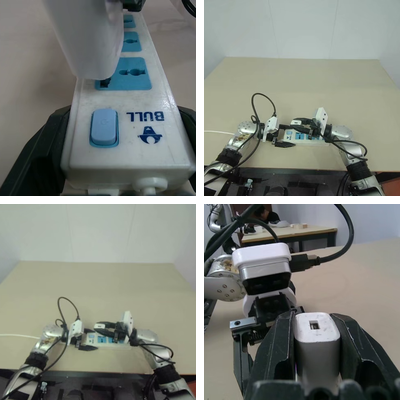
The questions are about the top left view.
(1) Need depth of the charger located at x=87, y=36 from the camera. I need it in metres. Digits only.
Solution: 0.061
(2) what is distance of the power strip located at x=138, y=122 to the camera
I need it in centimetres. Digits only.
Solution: 7.4
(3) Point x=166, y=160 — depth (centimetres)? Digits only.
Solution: 6.2
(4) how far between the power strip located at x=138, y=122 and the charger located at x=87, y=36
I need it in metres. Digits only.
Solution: 0.044
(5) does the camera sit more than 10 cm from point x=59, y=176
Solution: No.
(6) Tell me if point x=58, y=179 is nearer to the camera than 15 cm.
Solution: Yes.
